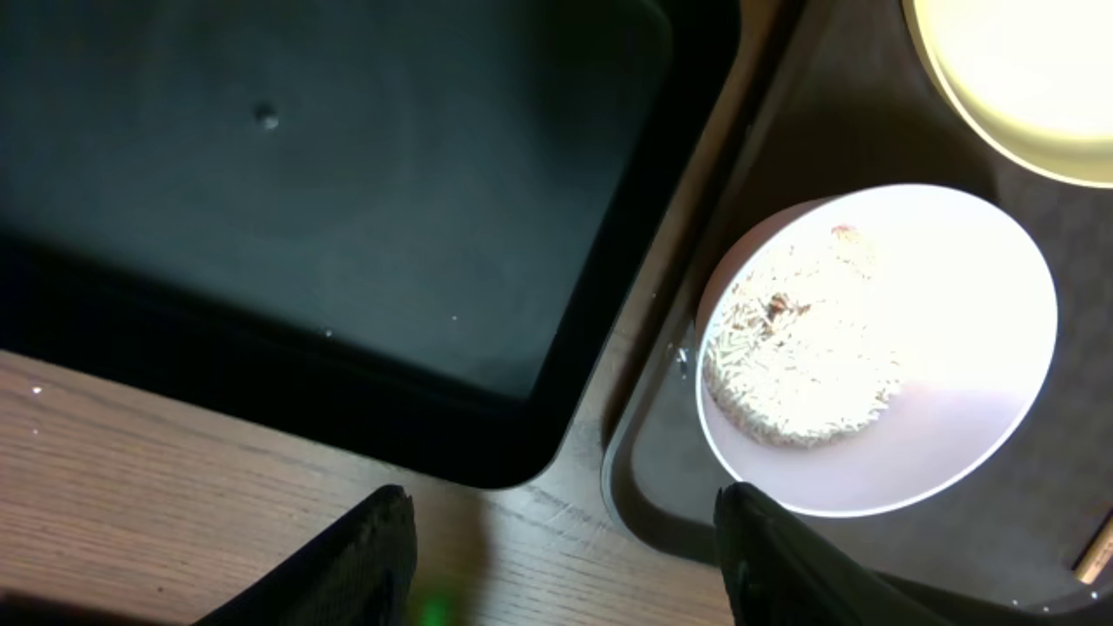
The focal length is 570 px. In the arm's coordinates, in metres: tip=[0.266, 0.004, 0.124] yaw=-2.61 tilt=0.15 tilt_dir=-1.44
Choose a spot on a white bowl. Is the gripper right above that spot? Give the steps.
White bowl: pixel (976, 312)
Going straight down, the gripper lands at: (539, 292)
Error right in the picture ≈ 0.162 m
Error up in the picture ≈ -0.001 m
Picture right, in the arm's axes = (cos(yaw), sin(yaw)) = (cos(-2.61), sin(-2.61)) = (-0.862, -0.507)
Picture up, in the arm's axes = (-sin(yaw), cos(yaw)) = (0.507, -0.862)
Move = error right × picture right + error up × picture up = 0.162 × (-0.862, -0.507) + (-0.001) × (0.507, -0.862) = (-0.140, -0.081) m
Goal = tip + move = (0.266, 0.004) + (-0.140, -0.081) = (0.126, -0.077) m
Length of the move = √((-0.140)² + (-0.081)²) = 0.162 m
Lined up (within 0.02 m)? 0.162 ≥ 0.02, so no
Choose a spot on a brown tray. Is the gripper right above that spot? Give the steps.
Brown tray: pixel (856, 129)
Going straight down, the gripper lands at: (539, 292)
Error right in the picture ≈ 0.117 m
Error up in the picture ≈ 0.062 m
Picture right, in the arm's axes = (cos(yaw), sin(yaw)) = (cos(-2.61), sin(-2.61)) = (-0.862, -0.507)
Picture up, in the arm's axes = (-sin(yaw), cos(yaw)) = (0.507, -0.862)
Move = error right × picture right + error up × picture up = 0.117 × (-0.862, -0.507) + 0.062 × (0.507, -0.862) = (-0.069, -0.113) m
Goal = tip + move = (0.266, 0.004) + (-0.069, -0.113) = (0.197, -0.109) m
Length of the move = √((-0.069)² + (-0.113)²) = 0.132 m
Lined up (within 0.02 m)? 0.132 ≥ 0.02, so no
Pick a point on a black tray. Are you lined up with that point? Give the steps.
Black tray: pixel (338, 188)
Going straight down, the gripper lands at: (539, 292)
Error right in the picture ≈ -0.073 m
Error up in the picture ≈ 0.039 m
Picture right, in the arm's axes = (cos(yaw), sin(yaw)) = (cos(-2.61), sin(-2.61)) = (-0.862, -0.507)
Picture up, in the arm's axes = (-sin(yaw), cos(yaw)) = (0.507, -0.862)
Move = error right × picture right + error up × picture up = -0.073 × (-0.862, -0.507) + 0.039 × (0.507, -0.862) = (0.083, 0.003) m
Goal = tip + move = (0.266, 0.004) + (0.083, 0.003) = (0.349, 0.007) m
Length of the move = √(0.083² + 0.003²) = 0.083 m
Lined up (within 0.02 m)? 0.083 ≥ 0.02, so no
